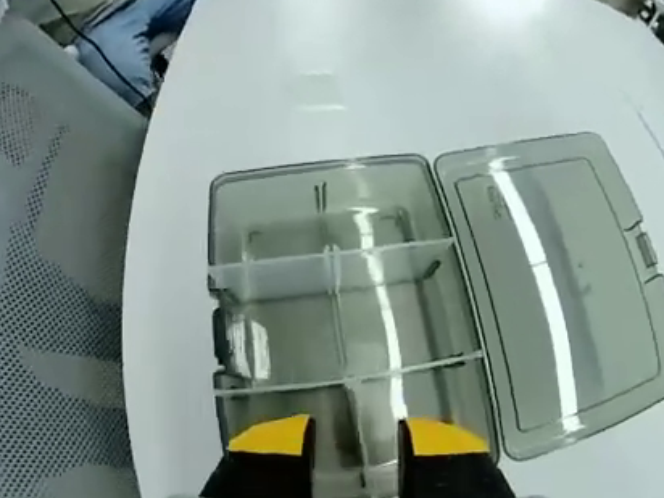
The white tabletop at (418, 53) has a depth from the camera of 29.4 cm.
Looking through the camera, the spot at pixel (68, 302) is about 18.5 cm away.
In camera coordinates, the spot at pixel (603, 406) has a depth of 11.6 cm.
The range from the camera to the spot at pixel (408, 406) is 16.6 cm.
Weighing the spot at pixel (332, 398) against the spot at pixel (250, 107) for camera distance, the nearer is the spot at pixel (332, 398).
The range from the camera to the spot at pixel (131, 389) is 16.7 cm.
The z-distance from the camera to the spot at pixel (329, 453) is 15.6 cm.
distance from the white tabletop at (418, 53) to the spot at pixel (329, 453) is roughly 34.6 cm
